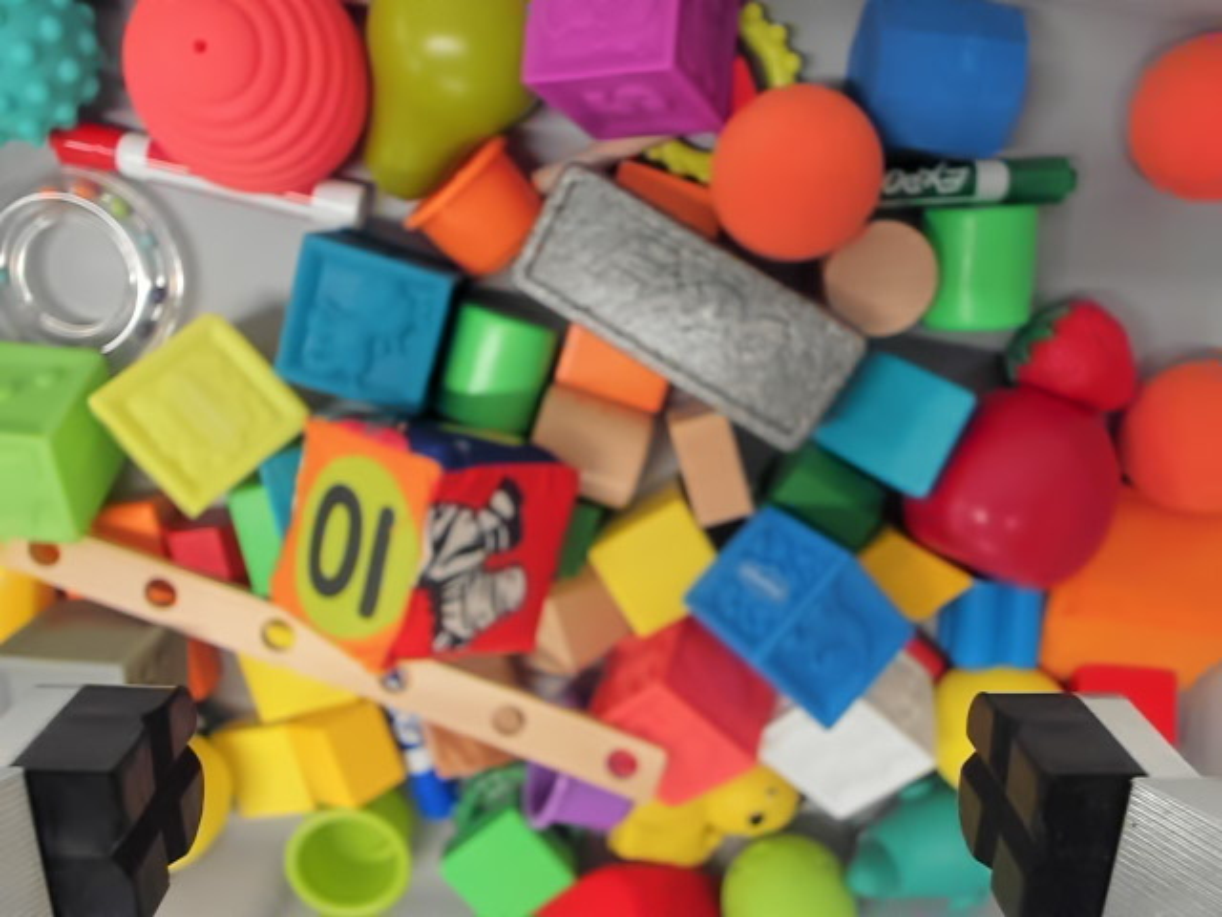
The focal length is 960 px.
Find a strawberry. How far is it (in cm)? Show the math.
Position in the image: (1074, 348)
Edge pixels: (1062, 396), (1093, 302)
Size in the image = sqrt((1093 - 1062)^2 + (396 - 302)^2) = 99 px
Physical size: about 3.9 cm
Depth = focal length * physical size / size in the image = 960 * 3.9 / 99 = 37.8 cm
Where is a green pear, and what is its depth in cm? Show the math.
Position in the image: (440, 77)
Edge pixels: (373, 99), (537, 99)
Size in the image = 537 - 373 = 164 px
Physical size: about 5.9 cm
Depth = focal length * physical size / size in the image = 960 * 5.9 / 164 = 34.5 cm
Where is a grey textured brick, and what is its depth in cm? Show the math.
Position in the image: (688, 304)
Edge pixels: (538, 218), (835, 400)
Size in the image = sqrt((835 - 538)^2 + (400 - 218)^2) = 348 px
Physical size: about 12.7 cm
Depth = focal length * physical size / size in the image = 960 * 12.7 / 348 = 35.0 cm
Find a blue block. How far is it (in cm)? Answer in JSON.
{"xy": [799, 608], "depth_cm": 35.0}
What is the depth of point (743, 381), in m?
0.355
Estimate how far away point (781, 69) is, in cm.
37.2
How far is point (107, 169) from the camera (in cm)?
38.0
